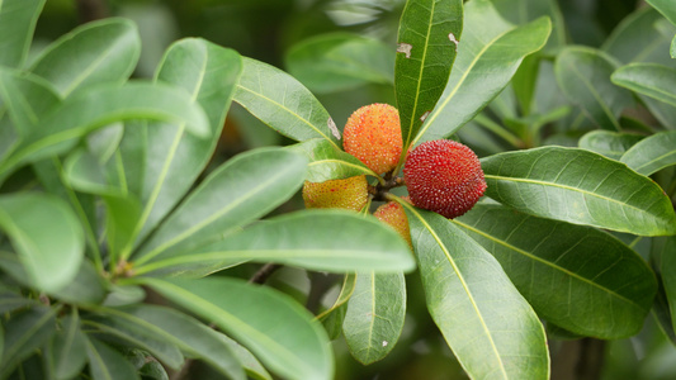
Does the cluster of fruit sit beyond the 16 centimetres mark from the camera? -> yes
Could you figure out which of the light green leaf at (305, 243) and pixel (436, 233) is farther away? -> pixel (436, 233)
Using depth, how far is the light green leaf at (305, 243) from the cluster of fruit at (422, 171) (cm)? Round it. Spell it out. -> seven centimetres
What distance is pixel (496, 33) from the camera at (cm)? Round it. Spell it out. -> thirty-one centimetres
Need depth of pixel (83, 38) from the camera. Report lengths in cm. Round it. Spell it out. -> twenty-three centimetres
depth of pixel (48, 222)
Report lengths in cm. Round it. Spell it out. -> nineteen centimetres
